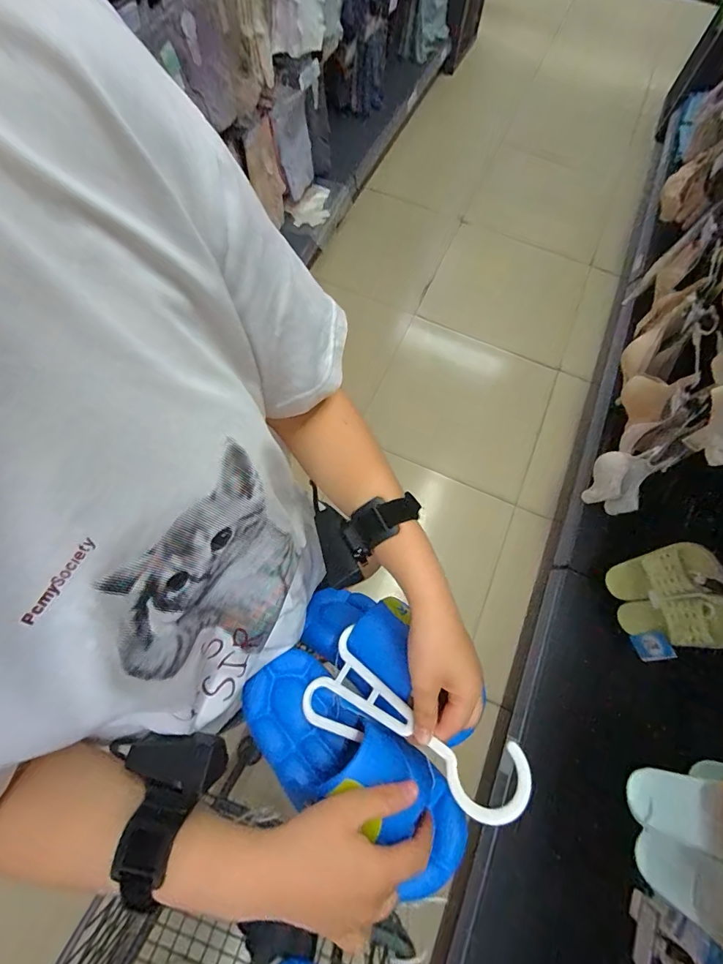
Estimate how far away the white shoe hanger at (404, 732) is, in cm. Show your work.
Edge pixels: (315, 678), (523, 812)
Physical size across the view ≈ 20.8 cm
Size in pixels = √((523 − 315)² + (812 − 678)²) = 247 px
Focal length ≈ 420 px
Depth = focal length × physical size / size in pixels = 420 × 20.8 / 247 = 35.4 cm
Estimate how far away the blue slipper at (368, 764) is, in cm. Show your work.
Edge pixels: (247, 682), (456, 869)
Physical size across the view ≈ 23.9 cm
Size in pixels = √((456 − 247)² + (869 − 682)²) = 280 px
Depth = focal length × physical size / size in pixels = 420 × 23.9 / 280 = 35.9 cm
